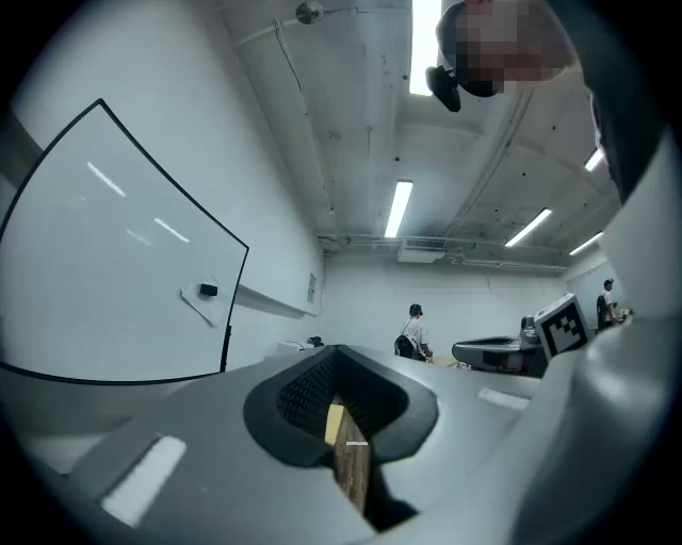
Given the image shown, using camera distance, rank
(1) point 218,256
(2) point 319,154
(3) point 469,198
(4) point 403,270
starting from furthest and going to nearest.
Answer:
(4) point 403,270 → (3) point 469,198 → (2) point 319,154 → (1) point 218,256

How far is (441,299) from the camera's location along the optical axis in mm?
3443

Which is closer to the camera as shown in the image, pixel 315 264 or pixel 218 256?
pixel 218 256

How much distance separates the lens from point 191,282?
0.642 meters

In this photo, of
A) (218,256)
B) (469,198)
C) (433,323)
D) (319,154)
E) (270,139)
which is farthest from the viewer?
(433,323)

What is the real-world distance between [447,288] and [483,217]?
6.091 ft

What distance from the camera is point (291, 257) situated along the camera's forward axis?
7.256 feet

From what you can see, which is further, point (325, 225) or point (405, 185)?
point (325, 225)

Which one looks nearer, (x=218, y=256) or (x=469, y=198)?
(x=218, y=256)

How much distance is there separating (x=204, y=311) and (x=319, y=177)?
1.928 metres

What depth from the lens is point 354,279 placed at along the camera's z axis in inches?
152.45

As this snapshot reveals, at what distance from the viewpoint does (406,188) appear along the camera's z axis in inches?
69.39

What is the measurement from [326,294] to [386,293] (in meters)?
1.414

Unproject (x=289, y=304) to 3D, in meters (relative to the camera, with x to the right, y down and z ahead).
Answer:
(-0.710, 0.471, 2.159)

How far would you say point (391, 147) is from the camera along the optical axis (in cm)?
177.9

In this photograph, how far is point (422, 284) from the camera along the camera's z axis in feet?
11.912

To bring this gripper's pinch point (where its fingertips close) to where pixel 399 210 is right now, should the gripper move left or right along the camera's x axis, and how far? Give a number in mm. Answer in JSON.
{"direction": "right", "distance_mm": 831}

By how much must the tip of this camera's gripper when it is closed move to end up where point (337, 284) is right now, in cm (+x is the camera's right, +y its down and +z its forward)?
(-7.8, 27.1, 375.8)

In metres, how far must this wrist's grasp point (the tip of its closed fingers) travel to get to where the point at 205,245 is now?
0.984

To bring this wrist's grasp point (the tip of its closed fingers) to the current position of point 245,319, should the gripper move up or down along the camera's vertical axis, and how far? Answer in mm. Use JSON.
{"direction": "down", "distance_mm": 450}

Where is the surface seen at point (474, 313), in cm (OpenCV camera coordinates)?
(330.7, 103.8, 320.0)

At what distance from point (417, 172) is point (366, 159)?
849mm

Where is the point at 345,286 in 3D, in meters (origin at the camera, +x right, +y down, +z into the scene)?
(0.136, 0.373, 3.825)

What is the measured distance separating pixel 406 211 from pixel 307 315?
2907mm

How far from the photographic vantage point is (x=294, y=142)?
1581 mm

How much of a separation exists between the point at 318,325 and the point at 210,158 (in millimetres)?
3460

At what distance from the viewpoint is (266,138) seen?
53.22 inches
